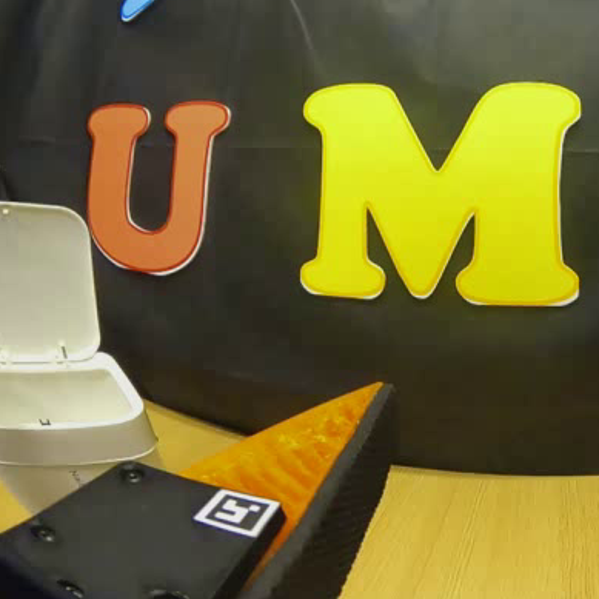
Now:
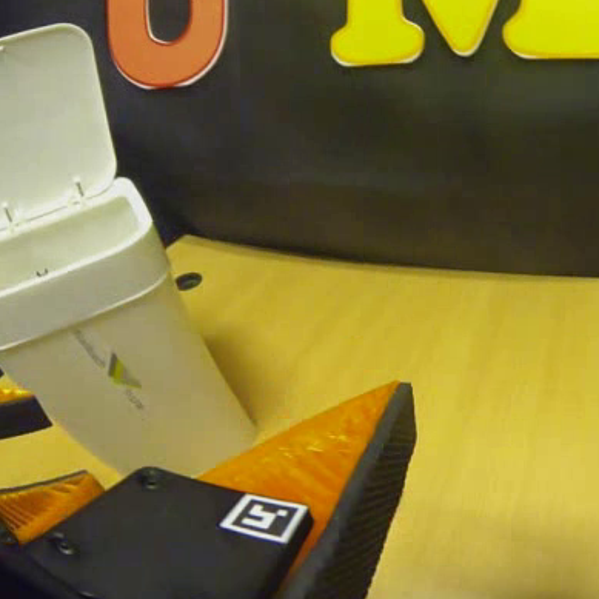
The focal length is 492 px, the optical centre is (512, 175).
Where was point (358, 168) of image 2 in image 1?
[320, 378]
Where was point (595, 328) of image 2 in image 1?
[537, 515]
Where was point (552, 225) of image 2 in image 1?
[497, 436]
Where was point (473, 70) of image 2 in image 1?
[428, 309]
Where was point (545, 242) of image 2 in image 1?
[491, 450]
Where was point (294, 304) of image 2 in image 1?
hidden
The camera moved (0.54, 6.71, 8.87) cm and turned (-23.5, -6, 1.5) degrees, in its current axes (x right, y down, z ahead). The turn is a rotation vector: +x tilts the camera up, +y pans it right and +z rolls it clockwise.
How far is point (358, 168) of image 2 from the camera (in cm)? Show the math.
In image 1: (320, 378)
Lens distortion: too large to triangulate
Depth ≈ 61.5 cm
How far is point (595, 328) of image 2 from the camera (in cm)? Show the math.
In image 1: (537, 515)
Lens distortion: too large to triangulate
Depth ≈ 58.7 cm
